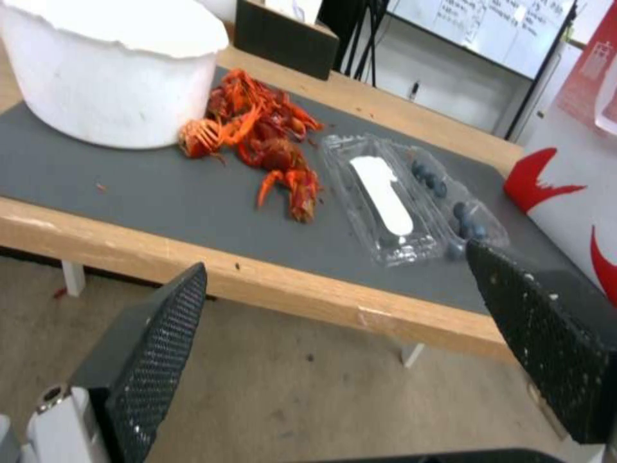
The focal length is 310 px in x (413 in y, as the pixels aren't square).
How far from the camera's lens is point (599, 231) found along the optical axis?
18.29 inches

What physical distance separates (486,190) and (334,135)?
1.020ft

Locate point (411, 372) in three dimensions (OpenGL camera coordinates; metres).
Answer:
(0.432, -0.437, -1.312)

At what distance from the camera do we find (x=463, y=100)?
3150 mm

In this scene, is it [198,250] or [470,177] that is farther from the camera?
[470,177]

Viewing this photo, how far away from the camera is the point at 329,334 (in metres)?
1.289

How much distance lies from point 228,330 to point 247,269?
0.945 metres

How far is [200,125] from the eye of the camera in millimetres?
348

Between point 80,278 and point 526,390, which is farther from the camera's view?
point 526,390

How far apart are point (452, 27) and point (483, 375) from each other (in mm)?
2084

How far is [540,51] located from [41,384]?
11.931 feet

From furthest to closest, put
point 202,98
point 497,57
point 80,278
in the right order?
point 497,57
point 80,278
point 202,98

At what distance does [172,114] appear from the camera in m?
0.329

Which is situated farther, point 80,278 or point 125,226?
point 80,278

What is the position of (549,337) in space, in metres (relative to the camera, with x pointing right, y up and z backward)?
(0.060, -0.019, -0.077)

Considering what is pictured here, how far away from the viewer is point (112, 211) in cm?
26.7

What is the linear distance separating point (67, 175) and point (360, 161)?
0.329 meters

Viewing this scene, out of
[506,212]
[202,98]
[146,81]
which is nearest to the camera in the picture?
[146,81]

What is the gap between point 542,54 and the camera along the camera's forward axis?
8.892 ft

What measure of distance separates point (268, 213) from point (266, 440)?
2.612 ft

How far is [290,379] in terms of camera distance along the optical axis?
1112mm

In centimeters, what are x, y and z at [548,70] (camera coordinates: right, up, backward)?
(214.1, 109.3, -276.1)

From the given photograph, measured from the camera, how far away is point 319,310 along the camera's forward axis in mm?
282
